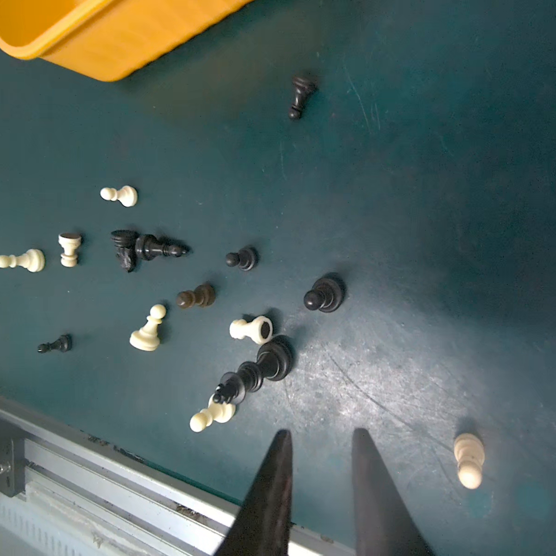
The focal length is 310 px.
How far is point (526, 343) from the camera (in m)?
0.166
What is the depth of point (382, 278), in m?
0.192
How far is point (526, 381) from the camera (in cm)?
16.7
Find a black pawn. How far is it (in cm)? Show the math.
Location: (323, 298)
Opposite edges: (321, 311), (326, 276)
Apparent size = √((326 - 321)² + (311 - 276)²) = 35 px
Physical size ≈ 2.2 cm
Distance from the camera = focal length × physical size / apparent size = 310 × 2.2 / 35 = 19.5 cm
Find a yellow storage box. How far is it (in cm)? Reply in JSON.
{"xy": [100, 37], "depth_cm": 20.4}
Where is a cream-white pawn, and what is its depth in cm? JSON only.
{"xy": [33, 261], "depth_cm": 31.0}
